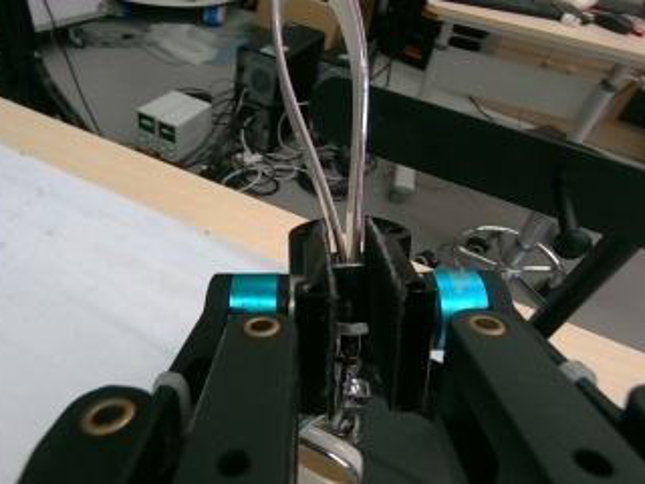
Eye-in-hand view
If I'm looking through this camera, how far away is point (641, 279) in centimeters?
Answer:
~157.3cm
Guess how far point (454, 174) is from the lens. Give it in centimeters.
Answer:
~16.1cm
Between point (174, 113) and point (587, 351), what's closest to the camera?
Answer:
point (587, 351)
